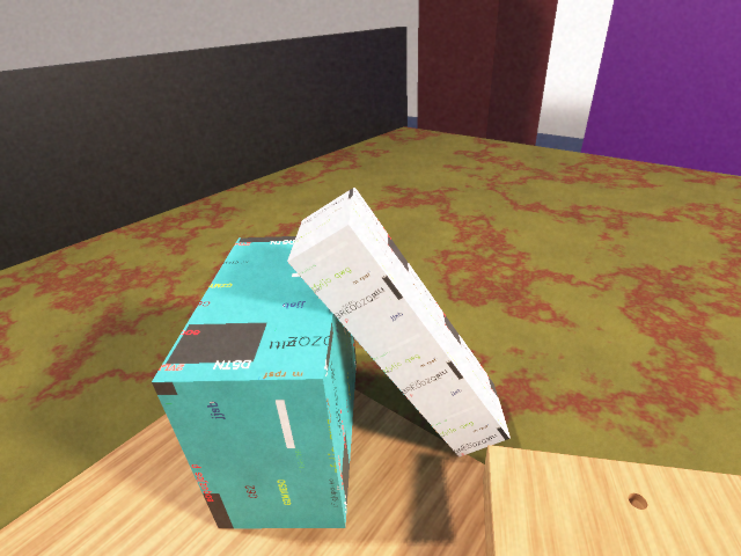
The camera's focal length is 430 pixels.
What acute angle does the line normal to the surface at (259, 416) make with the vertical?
90 degrees.
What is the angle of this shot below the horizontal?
33 degrees.
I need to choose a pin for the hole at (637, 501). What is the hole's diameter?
0.008 m.
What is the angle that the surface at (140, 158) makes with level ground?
90 degrees.
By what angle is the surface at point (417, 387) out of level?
90 degrees.
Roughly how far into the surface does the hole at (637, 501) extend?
0.005 m.
